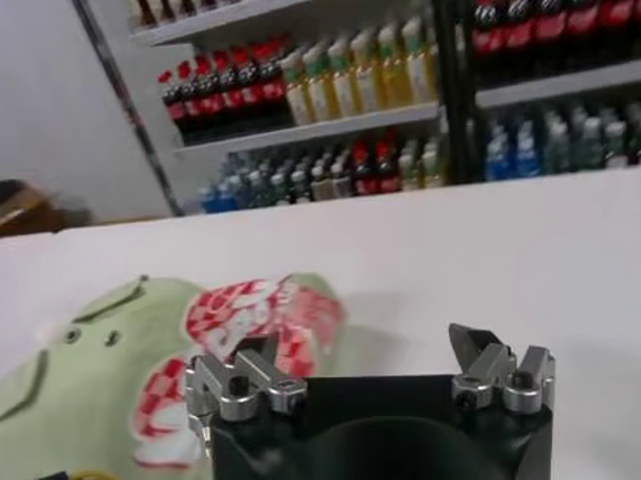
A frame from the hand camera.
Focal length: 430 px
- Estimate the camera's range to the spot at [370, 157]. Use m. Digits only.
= 1.340
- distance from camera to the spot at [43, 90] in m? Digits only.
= 2.294
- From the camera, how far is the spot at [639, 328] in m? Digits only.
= 0.267
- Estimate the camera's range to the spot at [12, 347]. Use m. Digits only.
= 0.481
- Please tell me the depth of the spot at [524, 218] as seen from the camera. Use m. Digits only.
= 0.413
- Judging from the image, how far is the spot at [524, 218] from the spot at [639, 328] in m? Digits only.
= 0.167
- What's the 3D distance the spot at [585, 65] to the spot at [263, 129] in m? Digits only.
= 0.905
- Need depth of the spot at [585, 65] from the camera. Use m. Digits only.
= 1.010
